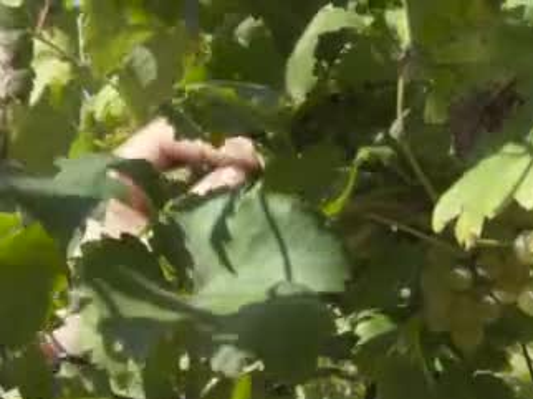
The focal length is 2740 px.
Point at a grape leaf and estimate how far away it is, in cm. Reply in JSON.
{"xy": [229, 283], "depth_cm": 153.7}
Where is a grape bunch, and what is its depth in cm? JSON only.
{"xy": [480, 290], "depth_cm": 165.3}
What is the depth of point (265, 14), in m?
1.649
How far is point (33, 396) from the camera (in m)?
1.626
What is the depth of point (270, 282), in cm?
153.7
